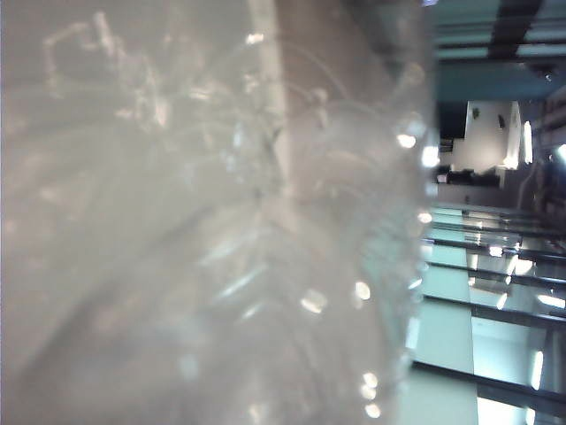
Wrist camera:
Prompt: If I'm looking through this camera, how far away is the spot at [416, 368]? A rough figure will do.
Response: Estimated at 2.0 m.

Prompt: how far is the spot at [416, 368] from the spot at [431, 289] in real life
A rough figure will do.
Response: It's about 1.3 m.

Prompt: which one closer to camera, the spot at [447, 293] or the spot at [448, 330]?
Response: The nearer one is the spot at [448, 330].

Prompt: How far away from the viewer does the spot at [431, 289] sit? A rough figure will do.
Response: The spot at [431, 289] sits about 3.2 m away.

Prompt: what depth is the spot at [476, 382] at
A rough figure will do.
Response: Roughly 1.9 m.

